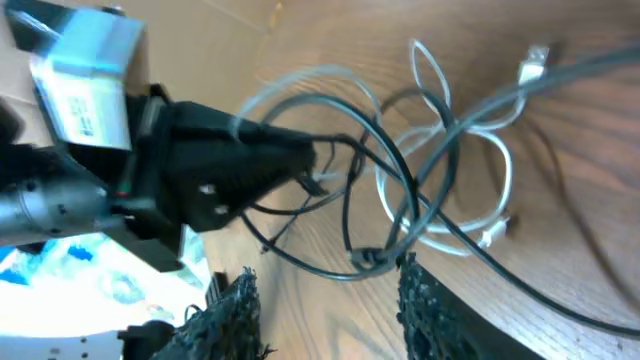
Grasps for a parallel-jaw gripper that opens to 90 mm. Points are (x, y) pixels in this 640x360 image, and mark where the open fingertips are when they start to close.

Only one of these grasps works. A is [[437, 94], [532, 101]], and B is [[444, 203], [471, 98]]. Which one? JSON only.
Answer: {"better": "B", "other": "finger_hits_object"}

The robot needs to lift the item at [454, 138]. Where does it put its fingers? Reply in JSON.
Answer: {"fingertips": [[439, 199], [478, 95]]}

